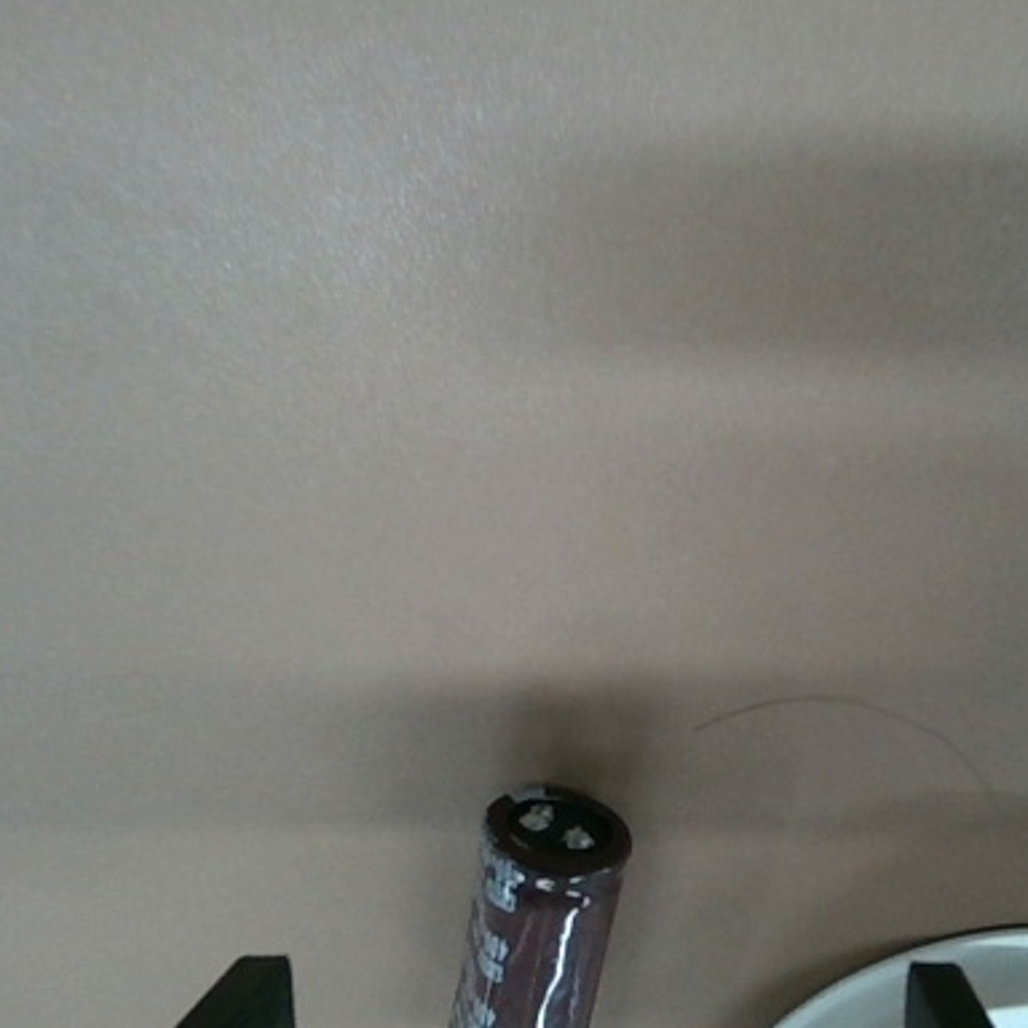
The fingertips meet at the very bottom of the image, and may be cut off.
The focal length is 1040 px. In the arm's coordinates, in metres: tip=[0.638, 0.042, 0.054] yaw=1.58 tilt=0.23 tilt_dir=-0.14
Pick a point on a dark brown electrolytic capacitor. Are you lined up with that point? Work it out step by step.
Dark brown electrolytic capacitor: pixel (536, 946)
Spot straight below the gripper: (617, 886)
Offset right in the image ≈ -0.016 m
Offset up in the image ≈ -0.010 m
Image right, in the arm's axes = (cos(yaw), sin(yaw)) = (cos(1.58), sin(1.58)) = (-0.009, 1.000)
Image up, in the arm's axes = (-sin(yaw), cos(yaw)) = (-1.000, -0.009)
Move = offset right × image right + offset up × image up = -0.016 × (-0.009, 1.000) + (-0.010) × (-1.000, -0.009) = (0.010, -0.016) m
Goal = tip + move = (0.638, 0.042) + (0.010, -0.016) = (0.648, 0.026) m
Distance to move = √(0.010² + (-0.016)²) = 0.019 m
Lined up (within 0.02 m)? 0.019 < 0.02, so yes
